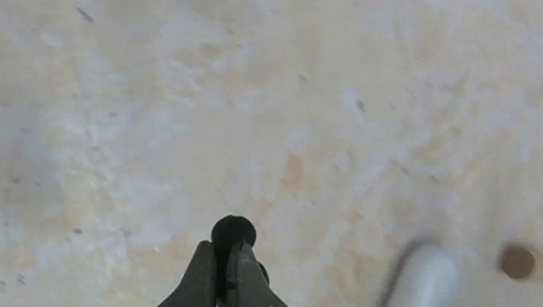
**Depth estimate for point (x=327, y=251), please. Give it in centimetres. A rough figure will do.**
Estimated at 30 centimetres.

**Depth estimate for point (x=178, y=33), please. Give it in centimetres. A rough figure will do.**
Estimated at 23 centimetres.

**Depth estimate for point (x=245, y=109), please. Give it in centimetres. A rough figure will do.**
Estimated at 26 centimetres.

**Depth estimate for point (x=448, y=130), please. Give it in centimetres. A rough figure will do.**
Estimated at 36 centimetres.

